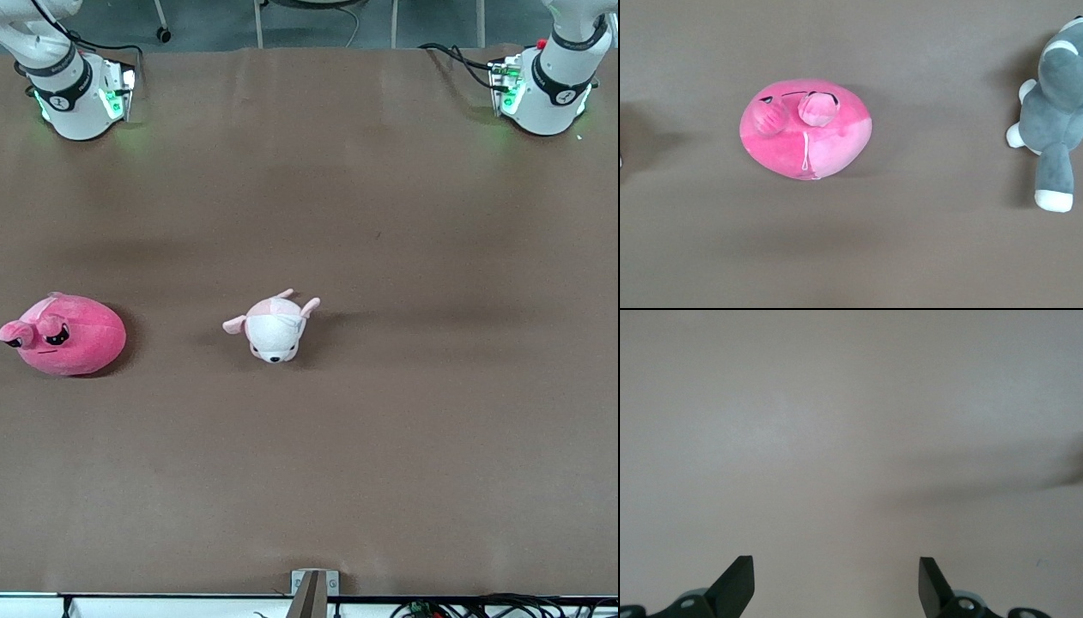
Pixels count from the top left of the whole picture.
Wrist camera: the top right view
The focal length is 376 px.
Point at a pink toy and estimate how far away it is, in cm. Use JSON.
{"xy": [807, 129], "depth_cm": 48.3}
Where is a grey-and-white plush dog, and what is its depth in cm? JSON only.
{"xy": [1071, 112], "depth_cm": 51.7}
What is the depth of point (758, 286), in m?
0.691
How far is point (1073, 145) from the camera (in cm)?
55.5
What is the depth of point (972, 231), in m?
0.663
